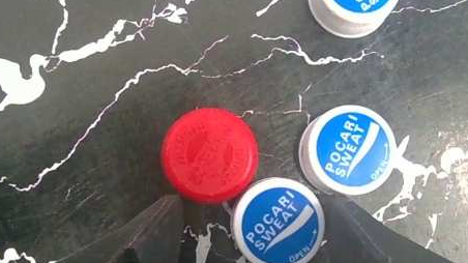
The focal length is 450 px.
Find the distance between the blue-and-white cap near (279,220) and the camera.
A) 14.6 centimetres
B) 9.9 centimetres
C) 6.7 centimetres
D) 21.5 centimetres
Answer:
A
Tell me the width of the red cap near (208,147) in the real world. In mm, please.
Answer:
31 millimetres
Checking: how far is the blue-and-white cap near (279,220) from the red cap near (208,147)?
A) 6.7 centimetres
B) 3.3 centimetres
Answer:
B
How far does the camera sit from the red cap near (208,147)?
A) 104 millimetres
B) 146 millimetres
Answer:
B
